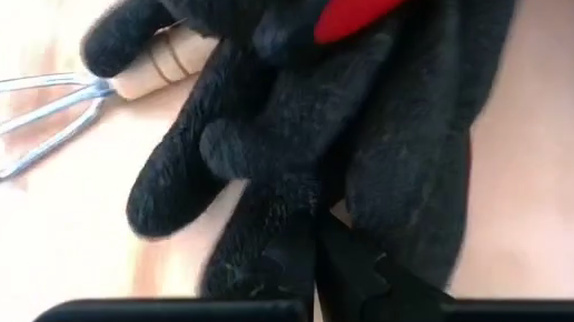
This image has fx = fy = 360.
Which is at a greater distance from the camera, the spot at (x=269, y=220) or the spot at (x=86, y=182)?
The spot at (x=86, y=182) is the farther one.
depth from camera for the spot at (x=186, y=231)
Approximately 0.124 m.
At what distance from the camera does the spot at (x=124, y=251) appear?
About 0.125 m.
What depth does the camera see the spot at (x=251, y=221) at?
About 0.104 m.
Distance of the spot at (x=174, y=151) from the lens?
It's about 0.104 m away.
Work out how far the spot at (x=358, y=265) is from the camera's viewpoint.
Somewhere near 0.070 m.
